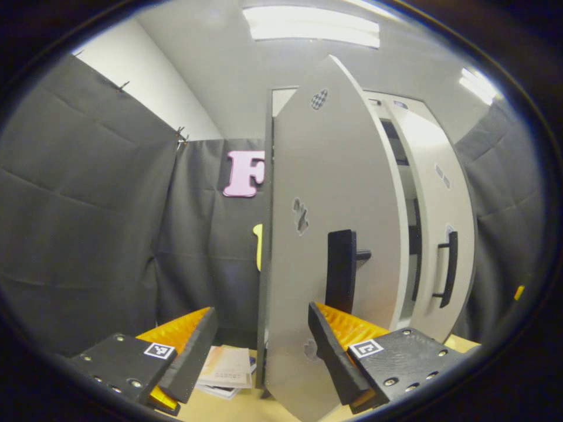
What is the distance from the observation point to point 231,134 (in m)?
2.943

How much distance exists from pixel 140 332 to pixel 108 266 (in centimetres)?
42.1

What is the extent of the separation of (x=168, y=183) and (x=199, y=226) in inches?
15.05

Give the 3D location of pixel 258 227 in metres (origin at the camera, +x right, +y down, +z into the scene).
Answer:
(-0.109, 0.087, 0.877)

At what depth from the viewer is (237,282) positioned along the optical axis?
78.9 centimetres

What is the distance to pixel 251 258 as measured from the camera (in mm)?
827

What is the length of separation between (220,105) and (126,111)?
6.356 ft

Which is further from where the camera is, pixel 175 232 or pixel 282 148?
pixel 175 232

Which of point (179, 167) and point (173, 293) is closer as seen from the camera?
point (173, 293)

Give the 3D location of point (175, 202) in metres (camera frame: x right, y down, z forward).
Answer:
(-0.590, -0.057, 0.923)

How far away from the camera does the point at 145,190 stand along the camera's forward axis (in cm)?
79.1

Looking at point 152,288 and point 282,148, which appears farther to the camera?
point 152,288

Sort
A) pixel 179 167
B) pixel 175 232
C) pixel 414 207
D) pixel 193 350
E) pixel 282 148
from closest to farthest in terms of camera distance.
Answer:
pixel 193 350, pixel 282 148, pixel 414 207, pixel 175 232, pixel 179 167

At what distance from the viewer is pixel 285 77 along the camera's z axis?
1.647 metres

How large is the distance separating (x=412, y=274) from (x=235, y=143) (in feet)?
4.016

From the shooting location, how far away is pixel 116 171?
1.999ft

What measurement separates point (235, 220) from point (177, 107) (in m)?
1.886

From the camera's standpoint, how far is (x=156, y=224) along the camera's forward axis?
837 mm

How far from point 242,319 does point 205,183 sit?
0.842m

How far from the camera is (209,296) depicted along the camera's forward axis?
764mm

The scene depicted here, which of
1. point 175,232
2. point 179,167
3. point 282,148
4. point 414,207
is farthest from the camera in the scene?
point 179,167

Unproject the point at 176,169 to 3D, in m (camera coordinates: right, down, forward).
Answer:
(-0.637, -0.297, 1.001)

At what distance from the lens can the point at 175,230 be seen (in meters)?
0.864
